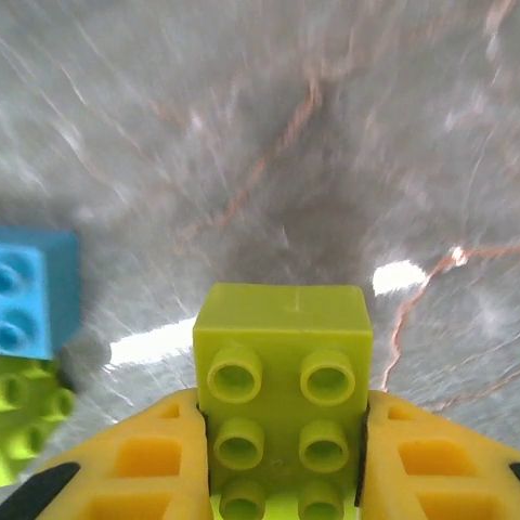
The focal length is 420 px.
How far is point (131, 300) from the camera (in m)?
0.131
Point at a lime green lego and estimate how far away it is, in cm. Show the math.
Pixel: (283, 352)
Opposite edges: (198, 400), (366, 403)
Size in pixels = sqrt((366 - 198)^2 + (403 - 400)^2) = 168 px
Real size ≈ 3.1 cm
Depth = focal length * real size / size in pixels = 420 * 3.1 / 168 = 7.8 cm
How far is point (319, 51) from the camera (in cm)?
11.1
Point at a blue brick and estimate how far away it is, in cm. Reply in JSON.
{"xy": [9, 278], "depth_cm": 11.2}
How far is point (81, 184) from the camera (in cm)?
12.1
